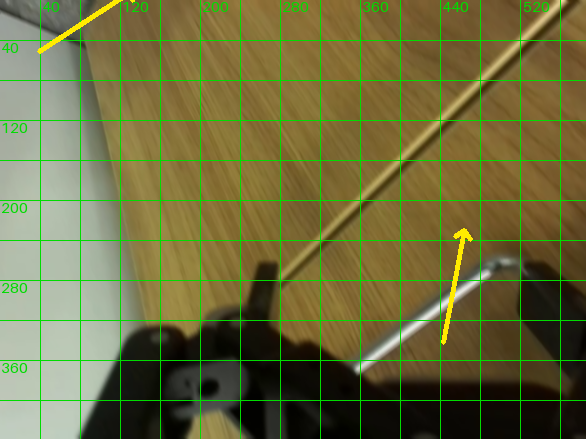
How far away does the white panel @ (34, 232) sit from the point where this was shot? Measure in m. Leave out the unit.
0.465
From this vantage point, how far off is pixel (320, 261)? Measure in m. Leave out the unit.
0.261
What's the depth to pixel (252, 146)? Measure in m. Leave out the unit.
0.328
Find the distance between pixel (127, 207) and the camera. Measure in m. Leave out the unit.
0.445
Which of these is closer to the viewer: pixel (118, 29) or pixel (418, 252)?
pixel (418, 252)
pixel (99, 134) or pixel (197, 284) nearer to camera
pixel (197, 284)
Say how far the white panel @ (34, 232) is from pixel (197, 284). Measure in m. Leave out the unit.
0.231
